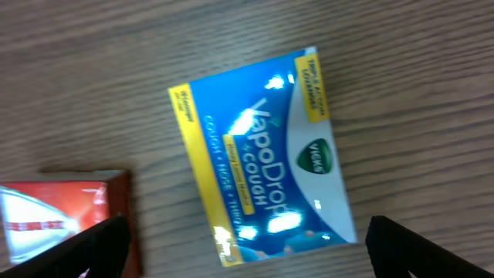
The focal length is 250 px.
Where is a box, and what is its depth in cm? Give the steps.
Location: (252, 112)
Edges: (241, 68), (284, 254)
Size in the image = sqrt((284 - 241)^2 + (254 - 68)^2) = 191 px
Real size ≈ 10.9 cm
Distance from the camera = focal length * real size / size in the image = 250 * 10.9 / 191 = 14.3 cm
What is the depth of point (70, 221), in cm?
15.2
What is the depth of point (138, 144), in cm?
17.1
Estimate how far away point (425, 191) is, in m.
0.163
